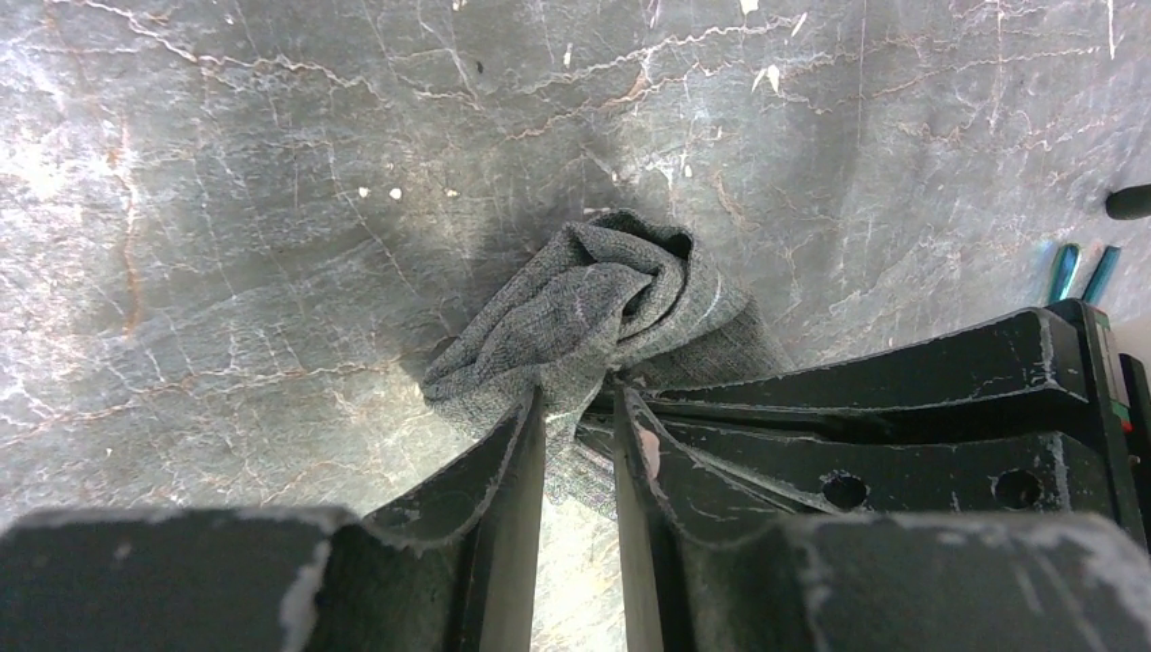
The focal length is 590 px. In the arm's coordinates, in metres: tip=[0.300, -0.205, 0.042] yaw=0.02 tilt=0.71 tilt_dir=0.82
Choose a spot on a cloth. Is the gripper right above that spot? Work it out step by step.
Cloth: at (620, 304)
Going straight down, the gripper lands at: (562, 388)
Offset right in the picture ≈ 0.017 m
Offset up in the picture ≈ 0.021 m
Picture right, in the arm's axes = (cos(yaw), sin(yaw)) = (cos(0.02), sin(0.02)) = (1.000, 0.020)
Picture up, in the arm's axes = (-sin(yaw), cos(yaw)) = (-0.020, 1.000)
Move = offset right * picture right + offset up * picture up = 0.017 * (1.000, 0.020) + 0.021 * (-0.020, 1.000) = (0.017, 0.021) m
Goal = tip + move = (0.300, -0.205) + (0.017, 0.021) = (0.317, -0.184) m
Length of the move = sqrt(0.017^2 + 0.021^2) = 0.027 m
Lined up (within 0.02 m)? 0.027 >= 0.02, so no
